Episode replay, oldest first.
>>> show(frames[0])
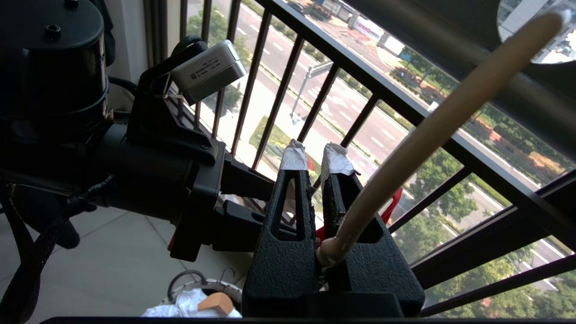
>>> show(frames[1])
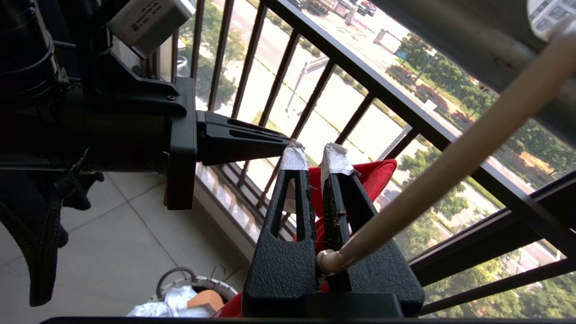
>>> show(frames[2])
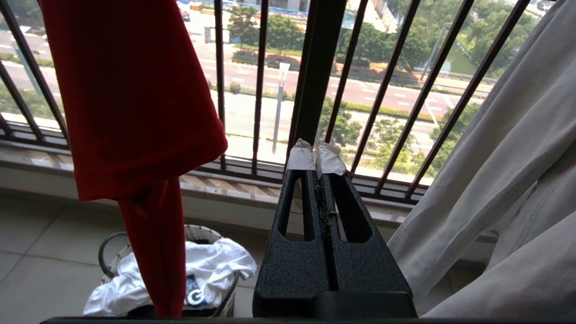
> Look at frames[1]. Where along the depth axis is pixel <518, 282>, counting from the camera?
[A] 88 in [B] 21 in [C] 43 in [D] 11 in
[B] 21 in
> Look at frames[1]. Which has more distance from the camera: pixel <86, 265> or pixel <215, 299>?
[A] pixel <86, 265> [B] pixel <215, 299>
[A] pixel <86, 265>
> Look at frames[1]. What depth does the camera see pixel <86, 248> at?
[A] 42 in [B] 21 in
[A] 42 in
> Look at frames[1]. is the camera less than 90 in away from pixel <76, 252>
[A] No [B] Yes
[B] Yes
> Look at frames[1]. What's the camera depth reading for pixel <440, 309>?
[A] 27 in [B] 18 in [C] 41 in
[A] 27 in
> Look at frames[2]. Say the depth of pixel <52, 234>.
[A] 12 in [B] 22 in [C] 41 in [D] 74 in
[C] 41 in
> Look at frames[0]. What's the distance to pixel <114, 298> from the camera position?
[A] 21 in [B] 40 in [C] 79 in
[B] 40 in
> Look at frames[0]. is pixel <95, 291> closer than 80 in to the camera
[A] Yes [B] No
[A] Yes
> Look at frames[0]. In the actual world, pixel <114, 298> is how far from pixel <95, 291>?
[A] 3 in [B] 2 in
[A] 3 in
